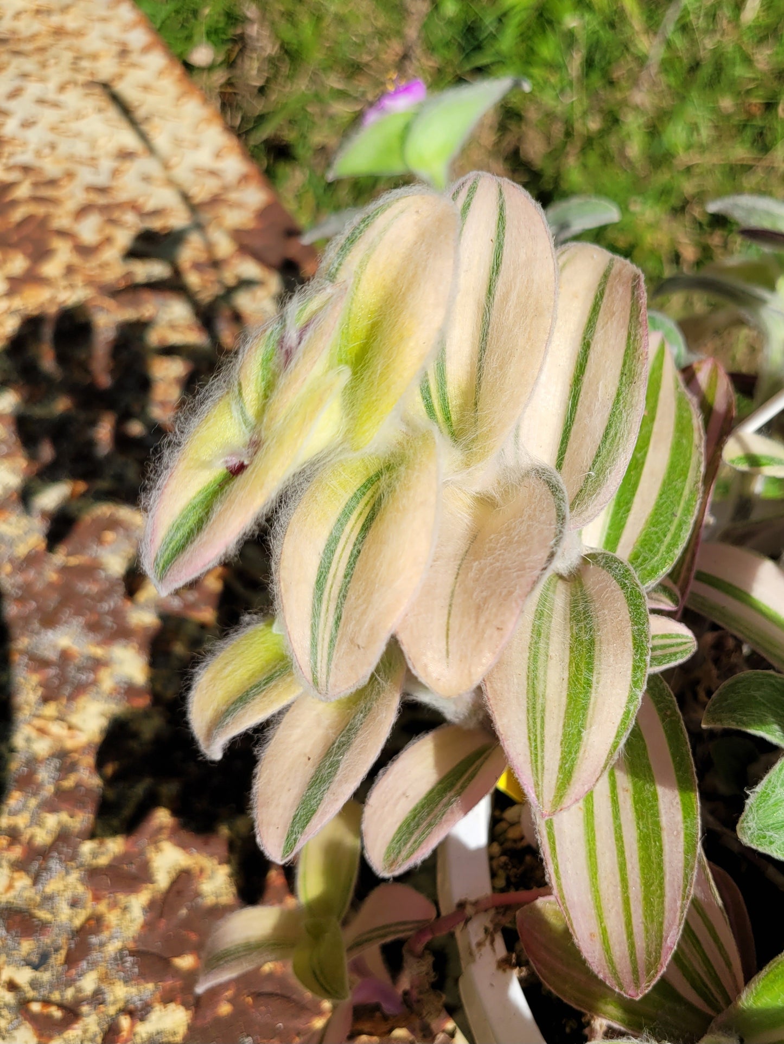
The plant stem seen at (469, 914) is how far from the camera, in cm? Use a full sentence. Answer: From the lens, the plant stem seen at (469, 914) is about 22.7cm away.
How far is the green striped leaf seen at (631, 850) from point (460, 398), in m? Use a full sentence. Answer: The actual distance between the green striped leaf seen at (631, 850) and point (460, 398) is close to 0.076m.
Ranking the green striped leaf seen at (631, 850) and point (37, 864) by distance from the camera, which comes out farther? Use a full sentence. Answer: From the camera's viewpoint, the farther of the green striped leaf seen at (631, 850) and point (37, 864) is point (37, 864).
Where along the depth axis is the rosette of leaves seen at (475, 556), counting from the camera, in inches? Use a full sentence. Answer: The rosette of leaves seen at (475, 556) lies at roughly 7.0in from the camera.
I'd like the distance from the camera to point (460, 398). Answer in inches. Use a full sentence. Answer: The distance between the lens and point (460, 398) is 7.3in.
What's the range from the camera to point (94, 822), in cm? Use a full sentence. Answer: Point (94, 822) has a depth from the camera of 24.2cm.
